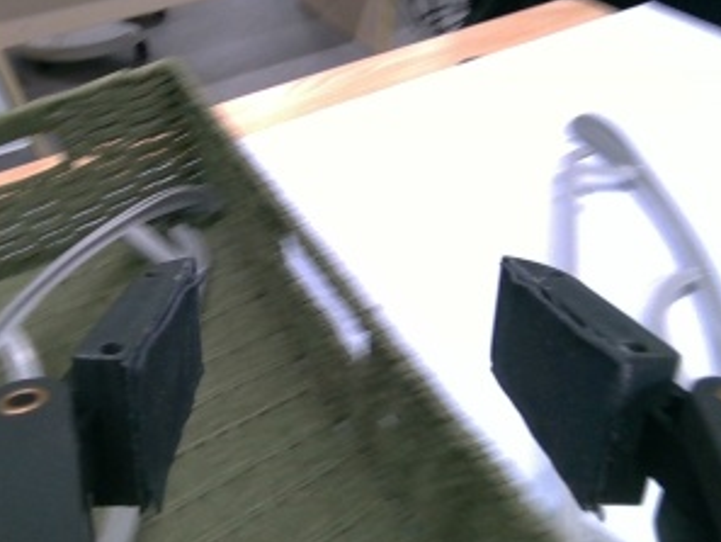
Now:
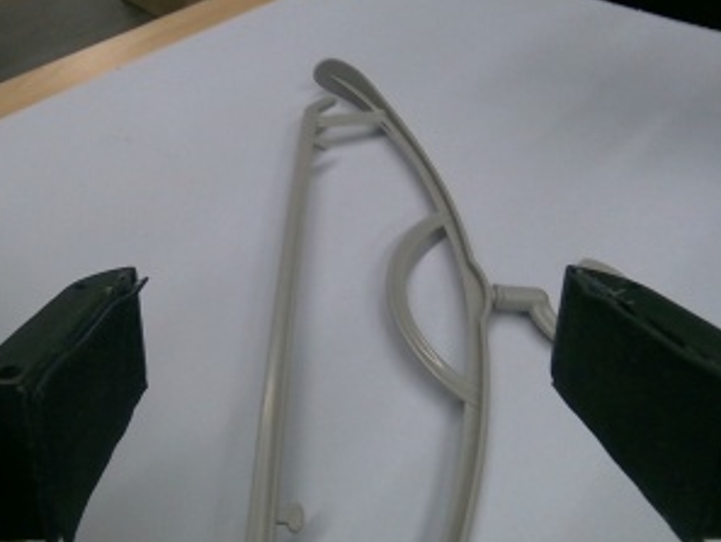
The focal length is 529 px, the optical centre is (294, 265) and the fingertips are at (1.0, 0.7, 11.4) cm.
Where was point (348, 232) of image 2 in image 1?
[605, 271]
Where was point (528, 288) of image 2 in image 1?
out of view
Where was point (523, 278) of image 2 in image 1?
out of view
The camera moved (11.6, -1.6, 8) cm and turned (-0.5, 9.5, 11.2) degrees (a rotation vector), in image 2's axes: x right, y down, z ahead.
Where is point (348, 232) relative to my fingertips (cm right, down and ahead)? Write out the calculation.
Match in image 1: (605, 271)
Lens distortion: small
Corrected for the turn = (605, 271) rotated by (0.5, -9.5, -11.2) degrees = (492, 218)
Parallax in x = 492 - 348 = 144 px
Pixels from centre = 492 - 294 = 198 px
Depth = (focal length × move right - pixels from centre × move ahead) / parallax = (529 × 11.6 - 198 × 8) / 144 = (6136.4 - 1584) / 144 = 4552.4 / 144 = 31.6 cm
Right of the camera = (x - centre x) × depth / focal length = (348 - 294) × 31.6 / 529 = 3.2 cm
Down from the camera = (y - centre y) × depth / focal length = (232 - 265) × 31.6 / 529 = -2.0 cm
Offset = (right, down, depth) - fingertips = (3.2, -2.0, 31.6) - (1.0, 0.7, 11.4) = (2.2, -2.7, 20.2) cm
Is that point where the fingertips would close? no
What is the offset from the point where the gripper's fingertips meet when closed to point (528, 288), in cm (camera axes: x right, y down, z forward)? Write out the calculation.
Match in image 1: out of view, so can't triangulate
Depth by eye ≈ 26.4 cm
Right of the camera = (x - centre x) × depth / focal length = (528 - 294) × 26.4 / 529 = 11.7 cm
Down from the camera = (y - centre y) × depth / focal length = (288 - 265) × 26.4 / 529 = 1.1 cm
Offset = (right, down, depth) - fingertips = (11.7, 1.1, 26.4) - (1.0, 0.7, 11.4) = (10.7, 0.4, 15.0) cm
Is that point where the fingertips would close? no
